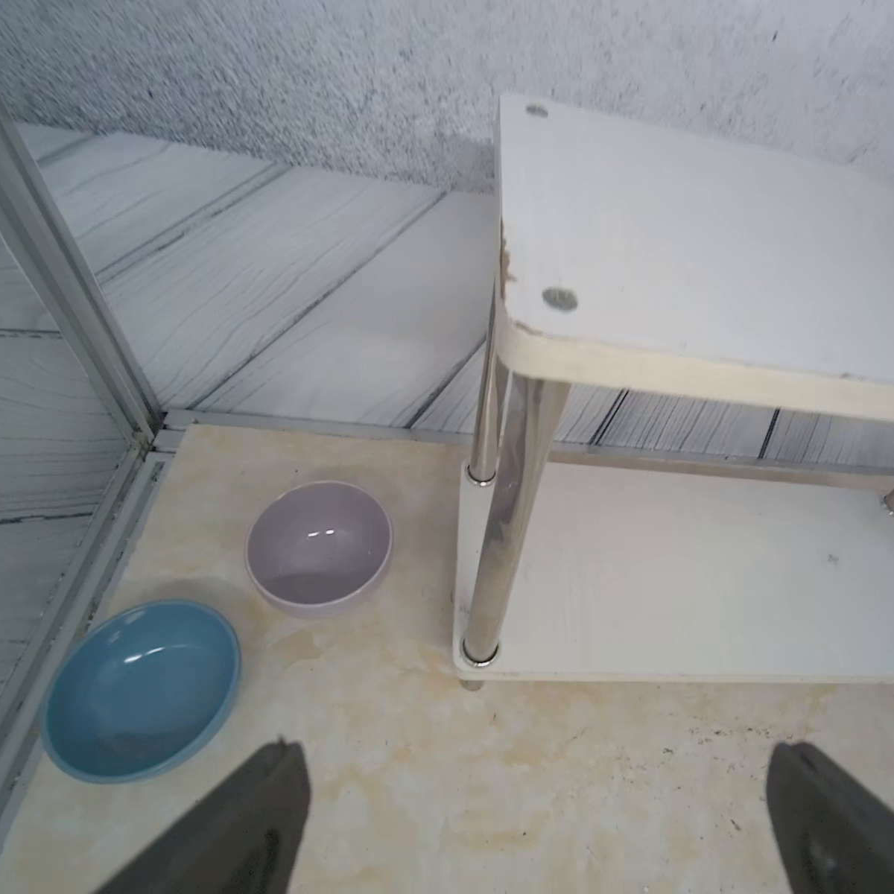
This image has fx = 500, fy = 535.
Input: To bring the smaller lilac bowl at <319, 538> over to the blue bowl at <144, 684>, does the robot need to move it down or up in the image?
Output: Down.
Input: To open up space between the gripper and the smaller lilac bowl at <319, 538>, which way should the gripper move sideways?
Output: Right.
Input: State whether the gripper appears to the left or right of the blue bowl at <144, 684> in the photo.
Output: Right.
